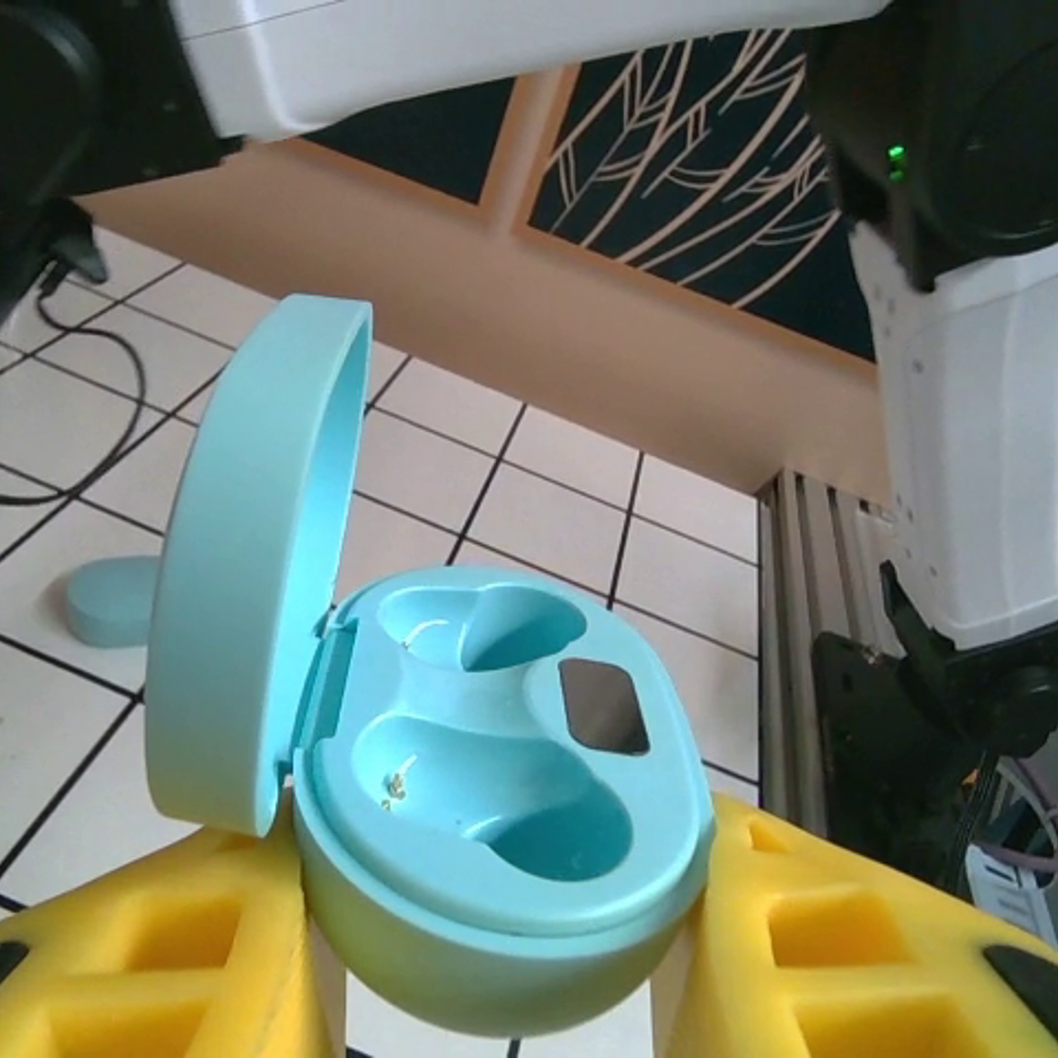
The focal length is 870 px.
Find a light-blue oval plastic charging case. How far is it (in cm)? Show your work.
Location: (508, 871)
Opposite edges: (187, 464), (624, 993)
Apparent size = sqrt((624 - 187)^2 + (993 - 464)^2) = 686 px
Physical size: about 5.5 cm
Depth = focal length * physical size / apparent size = 870 * 5.5 / 686 = 7.0 cm
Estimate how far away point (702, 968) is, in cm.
6.5
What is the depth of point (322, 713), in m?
0.083
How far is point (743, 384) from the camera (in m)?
0.715
